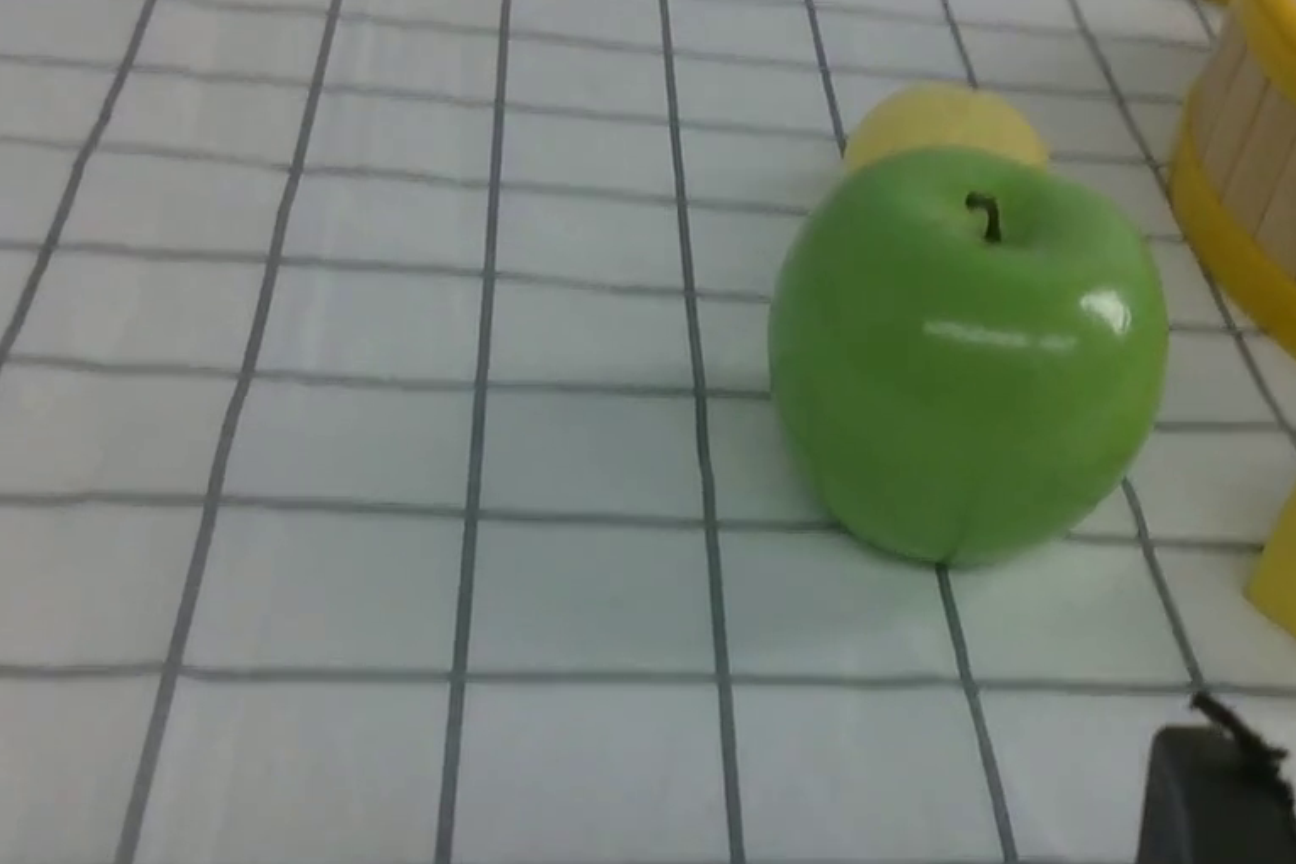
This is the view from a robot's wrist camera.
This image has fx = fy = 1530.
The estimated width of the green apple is 8 cm.
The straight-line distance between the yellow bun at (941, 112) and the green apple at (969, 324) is 13 cm.
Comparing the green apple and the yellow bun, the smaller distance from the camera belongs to the green apple.
